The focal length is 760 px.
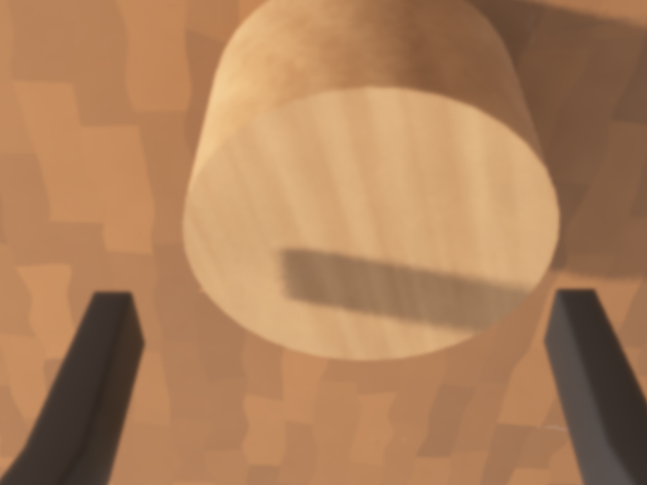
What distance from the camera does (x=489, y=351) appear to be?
0.692ft

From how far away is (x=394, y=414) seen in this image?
232 millimetres

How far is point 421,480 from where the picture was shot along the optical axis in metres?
0.259

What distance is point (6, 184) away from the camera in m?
0.172

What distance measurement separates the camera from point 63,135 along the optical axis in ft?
0.530

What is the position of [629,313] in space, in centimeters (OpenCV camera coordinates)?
(8.0, 1.8, 19.9)

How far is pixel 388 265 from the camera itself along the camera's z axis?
13.1 cm

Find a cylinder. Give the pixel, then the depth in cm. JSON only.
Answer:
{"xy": [368, 171], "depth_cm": 11.7}

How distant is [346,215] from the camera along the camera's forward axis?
123 mm

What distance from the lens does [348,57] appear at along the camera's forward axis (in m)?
0.113

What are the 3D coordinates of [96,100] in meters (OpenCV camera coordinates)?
(-0.047, -0.029, 0.155)
